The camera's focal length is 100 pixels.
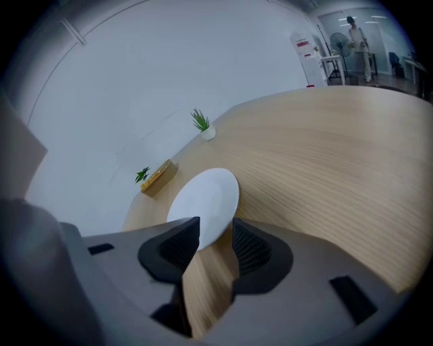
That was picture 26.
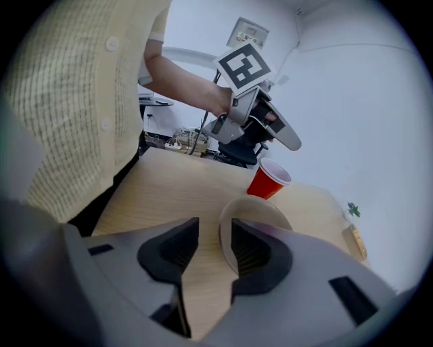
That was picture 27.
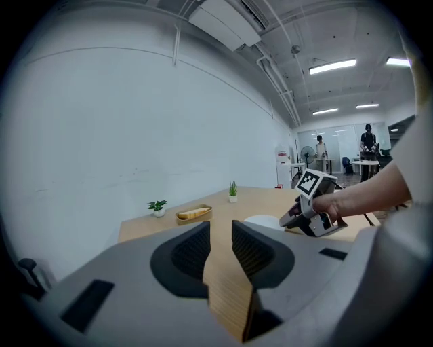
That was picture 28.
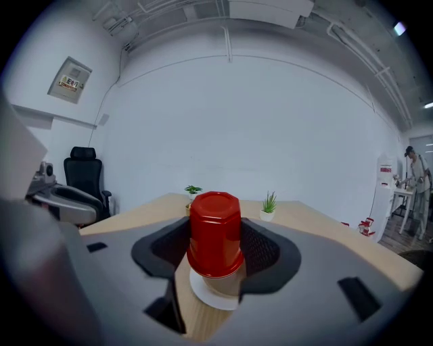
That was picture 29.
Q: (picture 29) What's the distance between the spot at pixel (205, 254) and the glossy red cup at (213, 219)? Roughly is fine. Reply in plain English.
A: A string stretched from the spot at pixel (205, 254) to the glossy red cup at (213, 219) would measure 0.05 m.
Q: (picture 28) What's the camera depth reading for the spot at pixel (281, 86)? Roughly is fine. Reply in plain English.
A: The distance from the camera to the spot at pixel (281, 86) is 1.94 m.
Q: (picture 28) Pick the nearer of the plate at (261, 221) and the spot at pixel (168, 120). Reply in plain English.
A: In the comparison between the plate at (261, 221) and the spot at pixel (168, 120), the closer to the camera is the plate at (261, 221).
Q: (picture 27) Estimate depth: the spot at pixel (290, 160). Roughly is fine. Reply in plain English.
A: The distance from the camera to the spot at pixel (290, 160) is 0.91 m.
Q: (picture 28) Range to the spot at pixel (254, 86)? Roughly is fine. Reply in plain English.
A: The camera is separated from the spot at pixel (254, 86) by 1.87 m.
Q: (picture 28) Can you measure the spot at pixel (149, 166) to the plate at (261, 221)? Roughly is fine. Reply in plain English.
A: The straight-line distance between the spot at pixel (149, 166) and the plate at (261, 221) is 0.71 m.
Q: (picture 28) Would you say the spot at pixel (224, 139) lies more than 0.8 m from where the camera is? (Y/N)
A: Y
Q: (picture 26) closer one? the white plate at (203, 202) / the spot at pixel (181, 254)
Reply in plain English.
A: In the depth comparison of the white plate at (203, 202) and the spot at pixel (181, 254), the closer one is the spot at pixel (181, 254).
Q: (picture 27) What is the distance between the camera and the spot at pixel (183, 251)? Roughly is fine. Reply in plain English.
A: Measured from the camera, the spot at pixel (183, 251) is 0.07 m away.
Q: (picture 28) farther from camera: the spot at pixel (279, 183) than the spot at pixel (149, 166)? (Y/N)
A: Y
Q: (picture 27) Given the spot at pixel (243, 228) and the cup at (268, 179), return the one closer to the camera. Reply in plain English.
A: Of the spot at pixel (243, 228) and the cup at (268, 179), nearest the camera position is the spot at pixel (243, 228).
